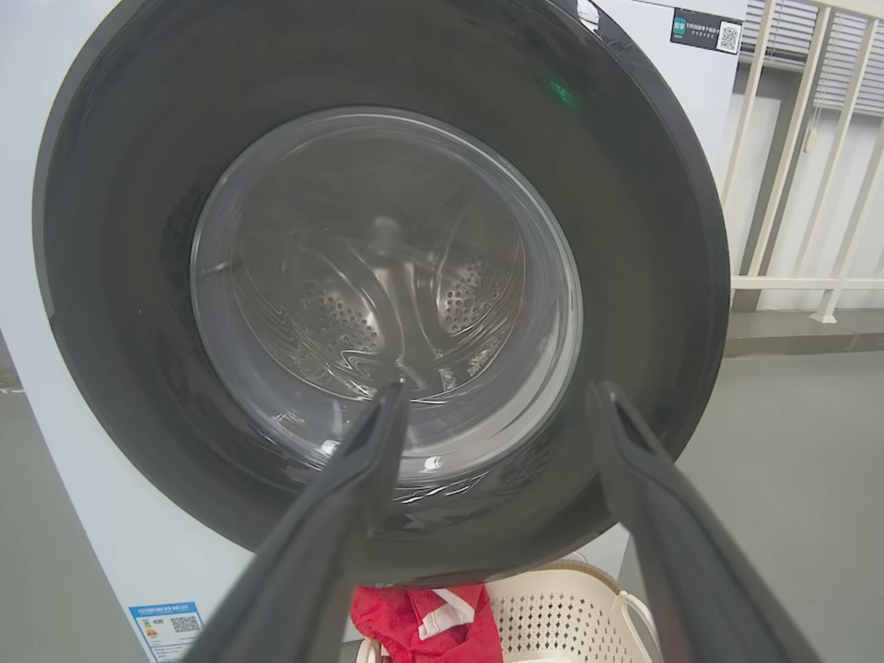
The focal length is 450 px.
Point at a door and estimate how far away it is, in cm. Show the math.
Position in the image: (644, 212)
Endpoints: (40, 291), (728, 291)
Size in the image = 728 − 40 = 688 px
Real size ≈ 49.2 cm
Depth = focal length × real size ÷ size in the image = 450 × 49.2 ÷ 688 = 32.2 cm
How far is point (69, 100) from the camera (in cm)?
26.9
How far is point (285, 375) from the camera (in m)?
0.43
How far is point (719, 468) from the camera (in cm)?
101.0
